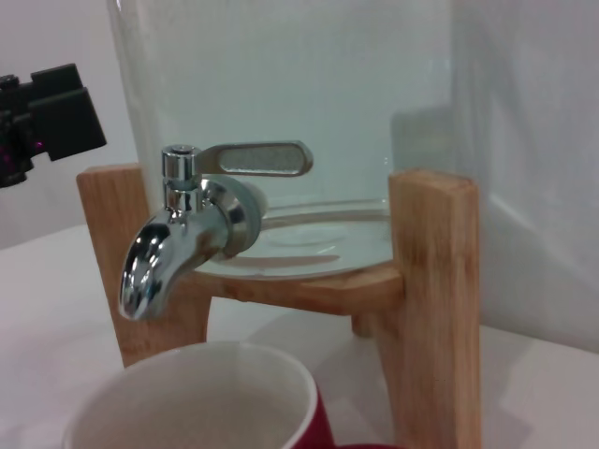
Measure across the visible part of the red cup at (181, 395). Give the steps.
Physical size ≈ 7.9 cm
Edge pixels: (94, 395), (319, 395)
Size in pixels = 319 − 94 = 225 px
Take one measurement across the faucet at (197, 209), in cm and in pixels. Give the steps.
Physical size ≈ 7.2 cm
Edge pixels: (119, 313), (248, 143)
Size in pixels = √((248 − 119)² + (313 − 143)²) = 213 px
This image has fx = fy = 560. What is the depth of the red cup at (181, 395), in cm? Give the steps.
Depth = focal length × physical size ÷ size in pixels = 560 × 7.9 ÷ 225 = 19.7 cm
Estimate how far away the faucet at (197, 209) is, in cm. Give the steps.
Depth = focal length × physical size ÷ size in pixels = 560 × 7.2 ÷ 213 = 18.9 cm
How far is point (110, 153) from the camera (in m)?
0.65
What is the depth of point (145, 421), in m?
0.20
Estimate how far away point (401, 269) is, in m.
0.23
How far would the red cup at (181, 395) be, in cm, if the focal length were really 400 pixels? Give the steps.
Depth = focal length × physical size ÷ size in pixels = 400 × 7.9 ÷ 225 = 14.0 cm
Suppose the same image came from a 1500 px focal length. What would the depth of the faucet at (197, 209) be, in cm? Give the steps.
Depth = focal length × physical size ÷ size in pixels = 1500 × 7.2 ÷ 213 = 50.7 cm
